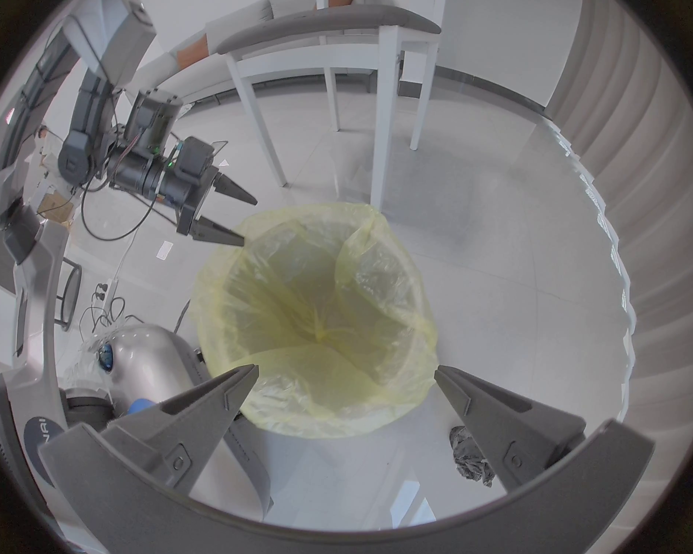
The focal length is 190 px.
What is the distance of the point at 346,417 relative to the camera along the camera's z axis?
0.447 ft

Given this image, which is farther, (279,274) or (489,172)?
(489,172)

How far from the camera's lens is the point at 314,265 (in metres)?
0.26

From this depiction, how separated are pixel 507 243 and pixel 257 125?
0.74 m

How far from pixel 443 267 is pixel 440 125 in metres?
0.70

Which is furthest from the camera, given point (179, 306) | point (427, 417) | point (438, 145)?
point (438, 145)

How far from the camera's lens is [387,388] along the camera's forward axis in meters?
0.15

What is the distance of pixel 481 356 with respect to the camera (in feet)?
1.17

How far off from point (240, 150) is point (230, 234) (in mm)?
776

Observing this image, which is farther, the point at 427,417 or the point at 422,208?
the point at 422,208

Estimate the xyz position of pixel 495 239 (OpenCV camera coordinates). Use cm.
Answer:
(41.6, -10.3, 44.6)

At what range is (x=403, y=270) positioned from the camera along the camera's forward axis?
0.18 meters

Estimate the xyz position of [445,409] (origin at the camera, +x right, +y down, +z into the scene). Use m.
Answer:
(0.212, 0.283, 0.331)

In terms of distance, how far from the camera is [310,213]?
214 mm

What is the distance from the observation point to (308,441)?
329 mm

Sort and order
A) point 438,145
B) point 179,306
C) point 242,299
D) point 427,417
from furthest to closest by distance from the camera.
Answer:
point 438,145 > point 179,306 > point 427,417 > point 242,299

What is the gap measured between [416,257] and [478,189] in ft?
1.16

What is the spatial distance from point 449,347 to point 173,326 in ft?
2.42

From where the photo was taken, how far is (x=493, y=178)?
526 mm

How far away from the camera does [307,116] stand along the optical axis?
0.73 m

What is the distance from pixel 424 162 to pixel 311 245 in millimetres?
569

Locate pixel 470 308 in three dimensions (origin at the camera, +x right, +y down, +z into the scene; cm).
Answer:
(28.8, 7.3, 39.5)
